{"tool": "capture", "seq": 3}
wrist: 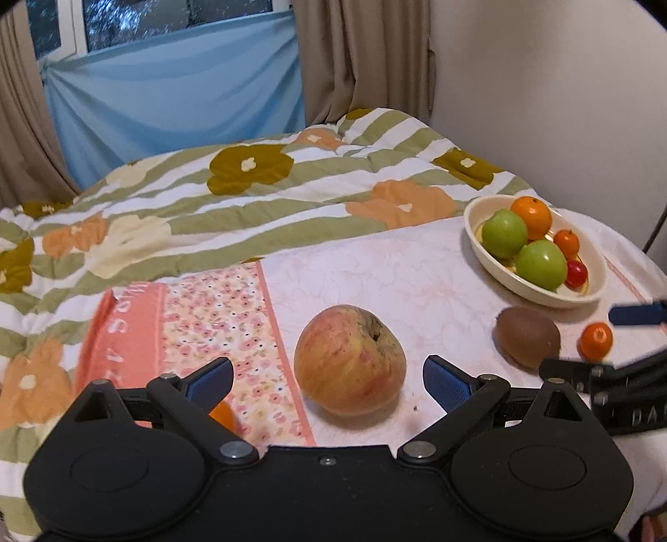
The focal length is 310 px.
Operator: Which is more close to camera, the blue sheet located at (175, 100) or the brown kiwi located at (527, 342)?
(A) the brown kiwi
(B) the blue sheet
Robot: (A)
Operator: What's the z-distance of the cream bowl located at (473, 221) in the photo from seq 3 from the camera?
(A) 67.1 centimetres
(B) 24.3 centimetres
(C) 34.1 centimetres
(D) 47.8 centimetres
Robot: (C)
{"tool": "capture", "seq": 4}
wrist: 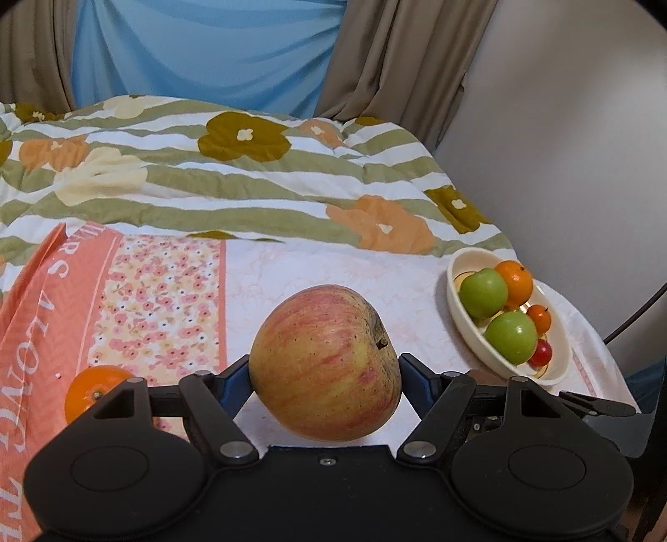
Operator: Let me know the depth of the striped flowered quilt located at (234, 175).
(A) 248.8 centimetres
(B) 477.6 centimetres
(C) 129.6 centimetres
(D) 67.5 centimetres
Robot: (D)
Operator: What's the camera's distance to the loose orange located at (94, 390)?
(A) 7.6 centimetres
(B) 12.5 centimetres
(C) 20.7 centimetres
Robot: (B)
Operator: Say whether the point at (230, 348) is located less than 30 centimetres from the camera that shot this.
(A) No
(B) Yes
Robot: (B)
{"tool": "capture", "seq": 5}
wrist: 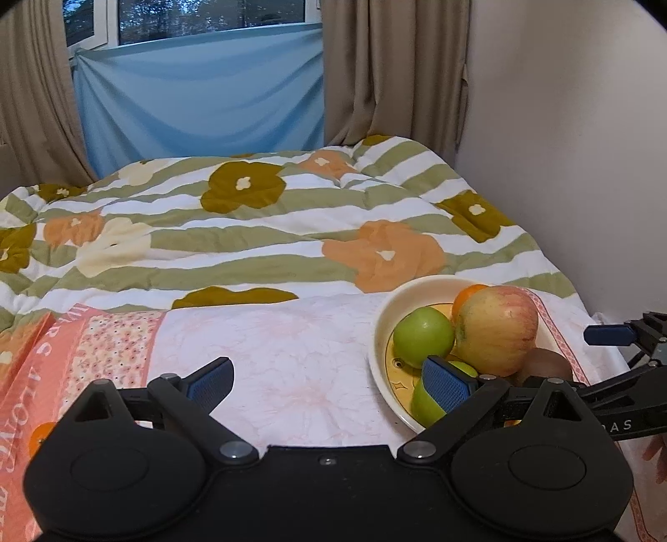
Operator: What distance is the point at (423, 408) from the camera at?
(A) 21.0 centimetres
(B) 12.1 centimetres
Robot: (A)
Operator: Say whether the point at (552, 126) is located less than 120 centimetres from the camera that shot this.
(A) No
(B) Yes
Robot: (B)
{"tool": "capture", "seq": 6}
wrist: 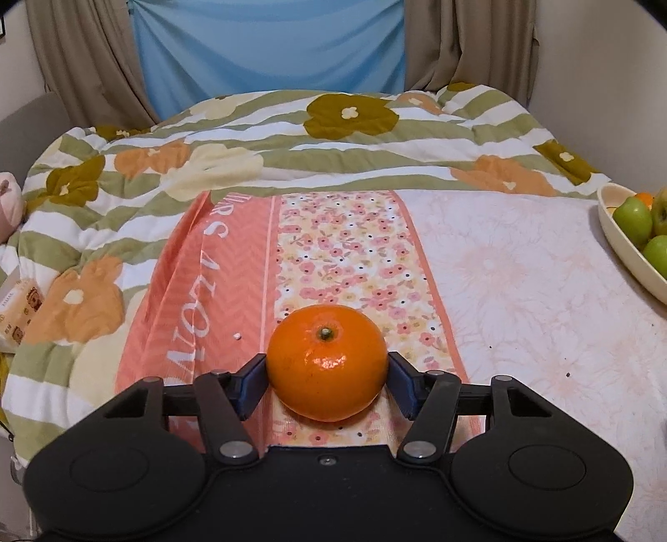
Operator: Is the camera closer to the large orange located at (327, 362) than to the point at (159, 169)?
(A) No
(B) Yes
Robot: (B)
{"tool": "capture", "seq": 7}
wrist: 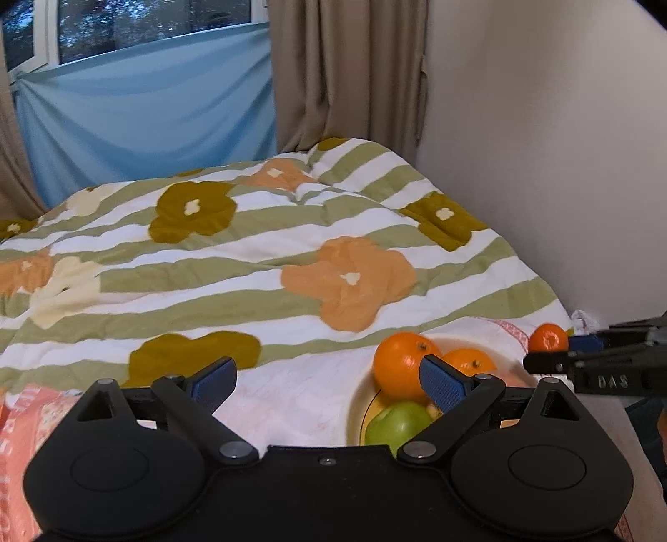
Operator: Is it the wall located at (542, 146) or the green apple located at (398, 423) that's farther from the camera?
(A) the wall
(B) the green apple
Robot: (A)
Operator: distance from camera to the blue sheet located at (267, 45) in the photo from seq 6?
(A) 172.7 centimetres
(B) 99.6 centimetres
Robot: (B)
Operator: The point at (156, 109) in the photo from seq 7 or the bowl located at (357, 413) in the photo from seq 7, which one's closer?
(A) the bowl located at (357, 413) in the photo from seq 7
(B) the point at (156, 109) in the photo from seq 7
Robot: (A)
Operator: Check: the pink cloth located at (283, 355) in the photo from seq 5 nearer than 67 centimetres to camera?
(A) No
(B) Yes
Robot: (B)
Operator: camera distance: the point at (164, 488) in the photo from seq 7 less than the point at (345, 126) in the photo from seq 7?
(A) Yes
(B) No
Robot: (A)
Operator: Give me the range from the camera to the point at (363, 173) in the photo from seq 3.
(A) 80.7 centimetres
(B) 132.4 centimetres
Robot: (A)
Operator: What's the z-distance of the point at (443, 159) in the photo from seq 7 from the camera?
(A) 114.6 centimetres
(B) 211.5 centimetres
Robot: (A)
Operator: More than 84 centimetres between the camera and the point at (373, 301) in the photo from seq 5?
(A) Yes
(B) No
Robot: (B)
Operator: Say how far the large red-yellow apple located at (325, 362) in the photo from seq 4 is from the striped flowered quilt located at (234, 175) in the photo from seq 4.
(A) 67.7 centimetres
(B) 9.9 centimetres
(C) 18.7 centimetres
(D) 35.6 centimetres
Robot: (A)
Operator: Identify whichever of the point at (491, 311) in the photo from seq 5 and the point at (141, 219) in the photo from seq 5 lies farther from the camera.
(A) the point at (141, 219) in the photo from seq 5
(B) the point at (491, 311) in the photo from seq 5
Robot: (A)
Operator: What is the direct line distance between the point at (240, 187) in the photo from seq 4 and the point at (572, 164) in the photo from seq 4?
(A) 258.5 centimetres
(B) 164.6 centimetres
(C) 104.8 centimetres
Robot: (C)
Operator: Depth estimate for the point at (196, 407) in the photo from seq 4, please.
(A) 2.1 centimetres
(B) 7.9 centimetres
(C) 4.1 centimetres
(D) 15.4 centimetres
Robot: (B)
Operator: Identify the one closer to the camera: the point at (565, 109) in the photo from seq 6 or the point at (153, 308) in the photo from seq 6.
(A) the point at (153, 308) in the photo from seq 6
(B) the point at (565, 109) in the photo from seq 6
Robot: (A)
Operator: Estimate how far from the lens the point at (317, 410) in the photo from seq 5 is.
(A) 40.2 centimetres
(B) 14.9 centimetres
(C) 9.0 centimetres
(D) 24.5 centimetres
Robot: (D)
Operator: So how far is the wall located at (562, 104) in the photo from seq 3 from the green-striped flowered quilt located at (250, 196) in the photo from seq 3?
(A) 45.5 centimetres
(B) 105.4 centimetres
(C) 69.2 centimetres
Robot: (B)
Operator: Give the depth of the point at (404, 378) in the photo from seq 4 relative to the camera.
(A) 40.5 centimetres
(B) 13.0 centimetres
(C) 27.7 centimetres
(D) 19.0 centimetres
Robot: (B)
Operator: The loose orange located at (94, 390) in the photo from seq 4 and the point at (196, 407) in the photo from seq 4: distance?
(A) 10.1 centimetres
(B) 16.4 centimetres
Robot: (A)
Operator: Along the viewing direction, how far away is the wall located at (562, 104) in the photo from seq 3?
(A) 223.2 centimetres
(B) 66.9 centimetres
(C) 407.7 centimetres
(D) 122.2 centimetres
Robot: (B)
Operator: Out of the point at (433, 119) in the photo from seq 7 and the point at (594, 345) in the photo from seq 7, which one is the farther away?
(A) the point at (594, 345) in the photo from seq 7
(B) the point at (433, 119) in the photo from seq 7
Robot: (B)
